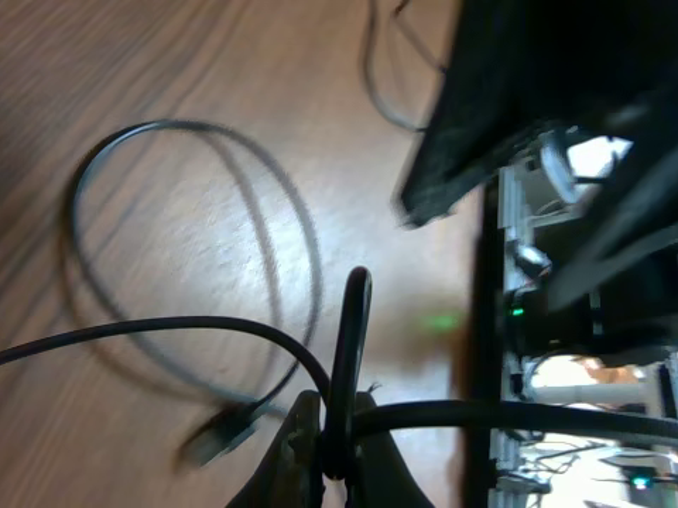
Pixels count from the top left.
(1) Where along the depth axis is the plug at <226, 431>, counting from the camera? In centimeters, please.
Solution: 20
